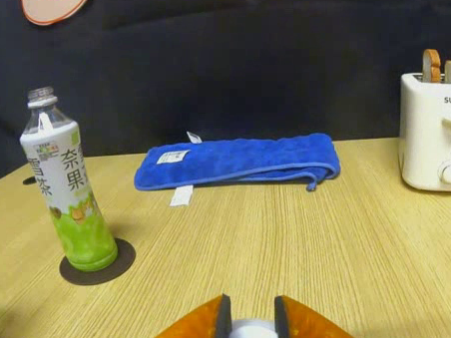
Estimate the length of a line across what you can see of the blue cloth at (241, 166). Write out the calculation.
Actual span ~ 35.7 cm
Edge pixels: (136, 174), (337, 160)
Span in the image = sqrt((337 - 136)**2 + (174 - 160)**2) = 201 px
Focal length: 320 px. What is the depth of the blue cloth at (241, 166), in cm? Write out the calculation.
Depth = focal length * actual span / span in the image = 320 * 35.7 / 201 = 56.8 cm
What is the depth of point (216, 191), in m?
0.504
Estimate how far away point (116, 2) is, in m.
0.559
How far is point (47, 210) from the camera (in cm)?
45.5
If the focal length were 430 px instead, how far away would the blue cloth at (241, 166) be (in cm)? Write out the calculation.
Depth = focal length * actual span / span in the image = 430 * 35.7 / 201 = 76.4 cm
